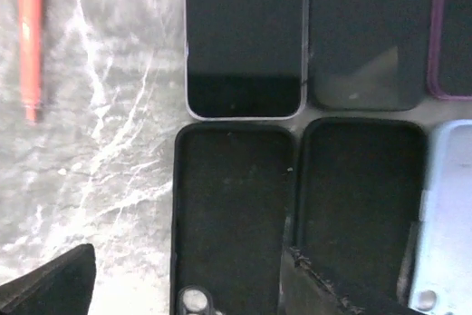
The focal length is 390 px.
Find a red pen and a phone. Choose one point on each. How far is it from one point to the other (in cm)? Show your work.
Red pen: at (29, 69), depth ≈ 23.8 cm
Phone: at (245, 70), depth ≈ 23.2 cm
Difference in the image plane ≈ 13.1 cm
Depth difference = 23.8 - 23.2 = 0.6 cm
Total distance = √(difference in the image plane² + depth difference²) = √(13.1² + 0.6²) = 13.1 cm
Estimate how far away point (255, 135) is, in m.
0.244
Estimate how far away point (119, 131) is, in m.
0.250
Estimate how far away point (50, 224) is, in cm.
26.2
